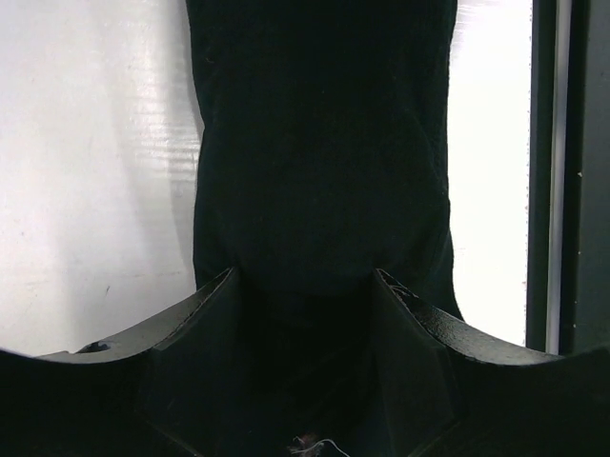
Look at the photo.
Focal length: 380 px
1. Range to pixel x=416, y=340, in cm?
Maybe 8.4 cm.
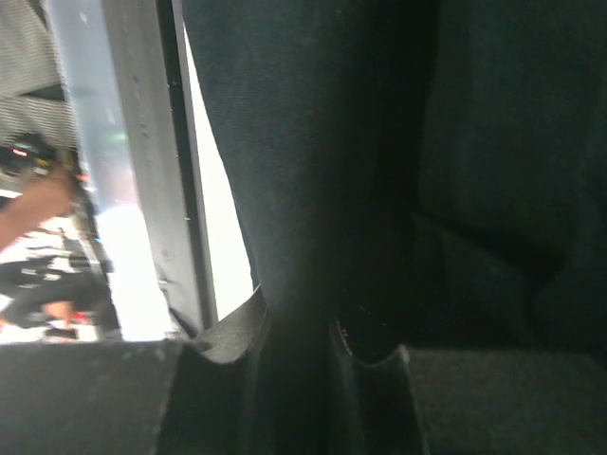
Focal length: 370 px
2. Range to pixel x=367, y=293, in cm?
Maybe 12.3 cm.
